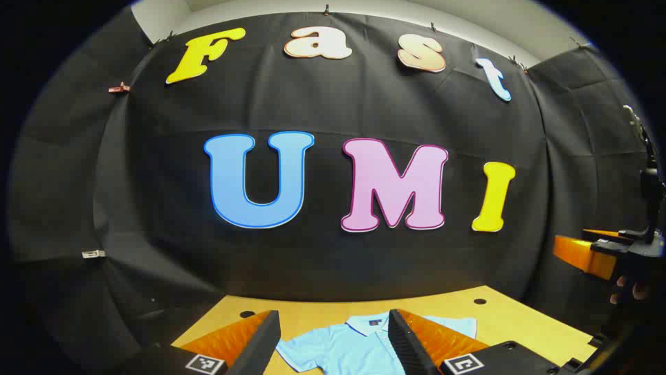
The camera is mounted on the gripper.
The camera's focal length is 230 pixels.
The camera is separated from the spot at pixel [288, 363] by 33.2 cm.
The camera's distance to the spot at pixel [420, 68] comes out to 68.9 cm.
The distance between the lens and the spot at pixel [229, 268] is 63.4 cm.
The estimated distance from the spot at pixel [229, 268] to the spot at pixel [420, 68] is 106.6 cm.
